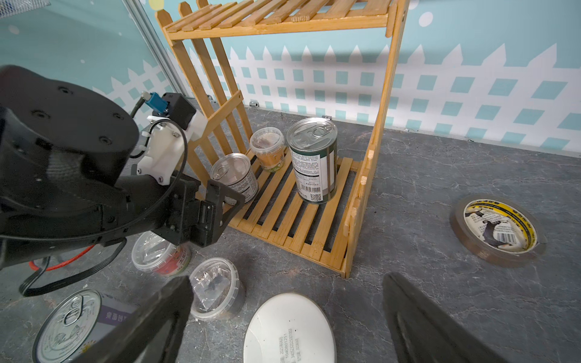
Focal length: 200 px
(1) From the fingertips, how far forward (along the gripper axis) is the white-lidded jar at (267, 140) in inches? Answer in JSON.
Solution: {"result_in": 13.4}
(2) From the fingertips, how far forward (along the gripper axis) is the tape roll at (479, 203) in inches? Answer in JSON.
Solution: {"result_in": 8.4}
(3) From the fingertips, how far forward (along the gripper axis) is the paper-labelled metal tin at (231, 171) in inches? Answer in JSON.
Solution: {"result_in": 10.9}
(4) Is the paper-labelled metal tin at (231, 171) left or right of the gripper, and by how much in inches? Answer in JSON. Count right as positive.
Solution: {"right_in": -4.1}
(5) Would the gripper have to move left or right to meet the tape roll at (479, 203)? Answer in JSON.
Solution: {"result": "right"}
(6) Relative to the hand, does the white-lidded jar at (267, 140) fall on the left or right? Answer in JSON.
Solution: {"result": "left"}
